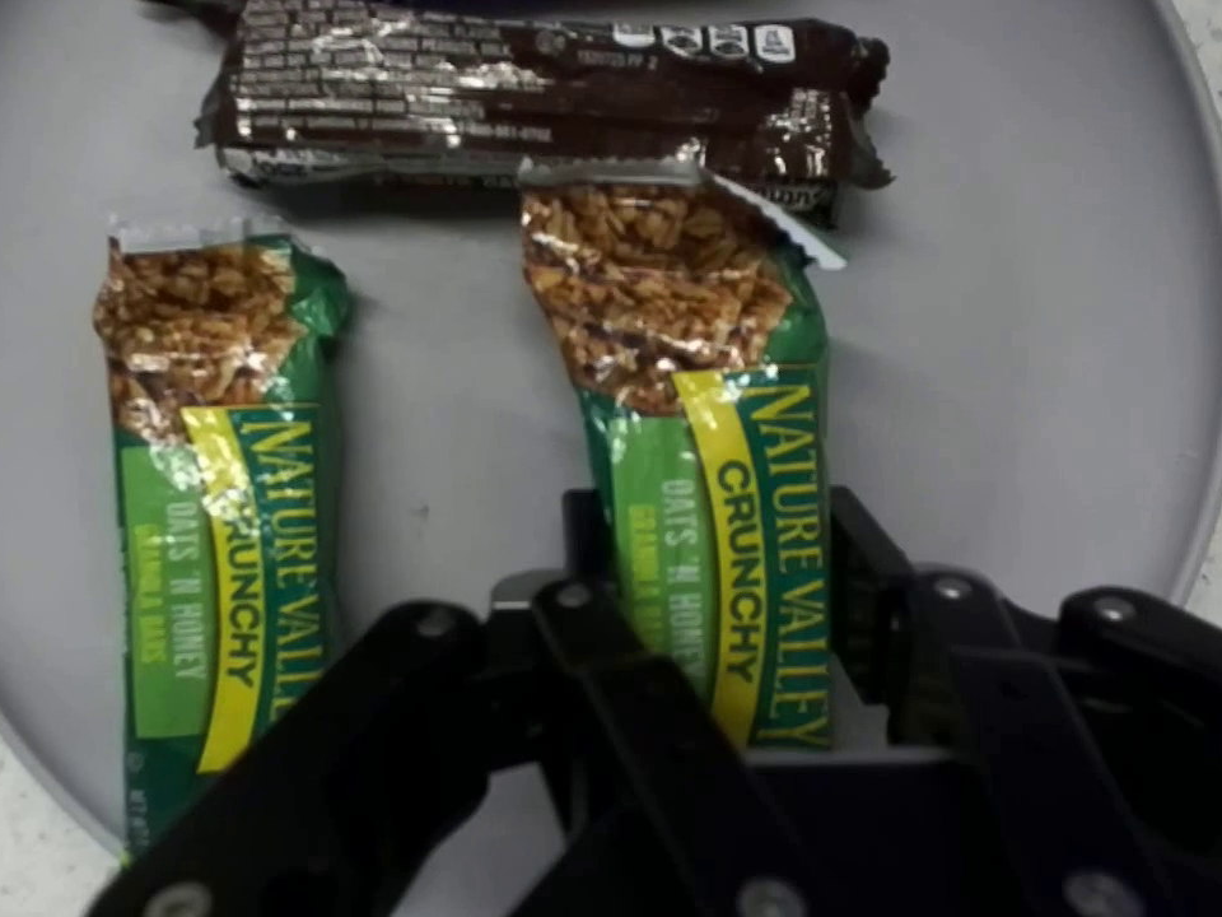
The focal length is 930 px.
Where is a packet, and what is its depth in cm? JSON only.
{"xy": [223, 303], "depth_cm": 17.9}
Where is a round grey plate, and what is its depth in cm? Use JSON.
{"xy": [1032, 301], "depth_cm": 18.8}
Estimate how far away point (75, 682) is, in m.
0.19
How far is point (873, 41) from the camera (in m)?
0.17
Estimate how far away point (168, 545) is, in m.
0.17
